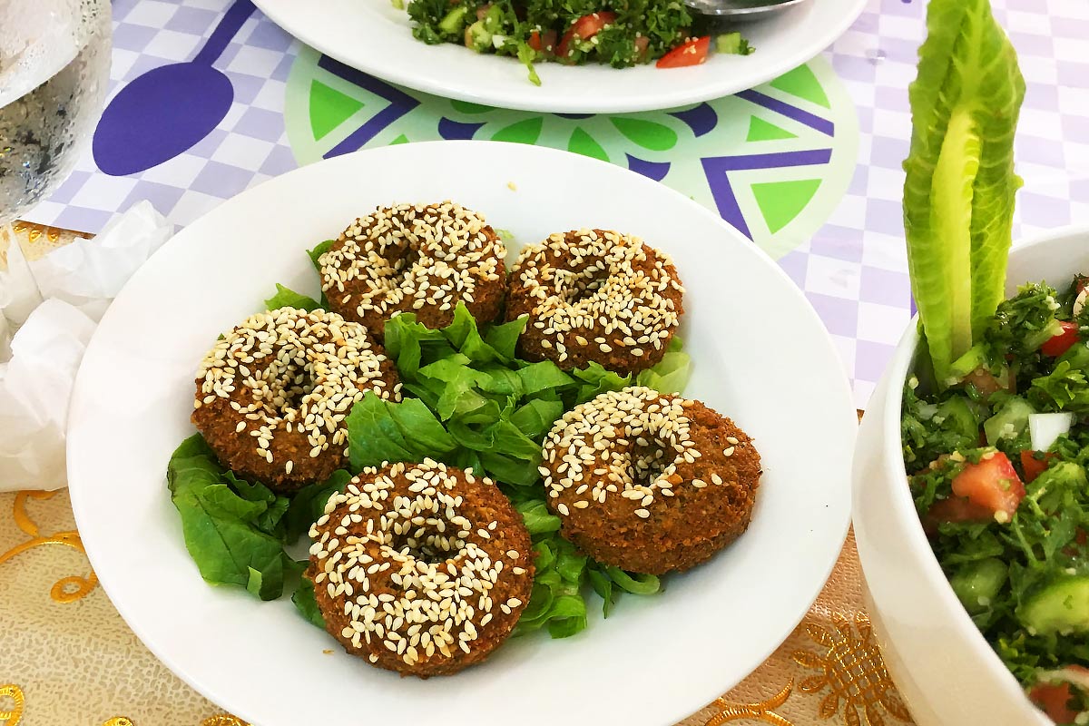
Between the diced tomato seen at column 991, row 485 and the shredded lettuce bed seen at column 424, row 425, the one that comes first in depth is the diced tomato.
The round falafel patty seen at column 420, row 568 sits 0.346 m from the camera.
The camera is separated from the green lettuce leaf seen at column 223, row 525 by 0.347 m.
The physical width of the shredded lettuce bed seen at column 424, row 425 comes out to 0.129 m.
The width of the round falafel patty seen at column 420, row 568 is 0.061 m.
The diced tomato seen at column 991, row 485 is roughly 0.015 m across.
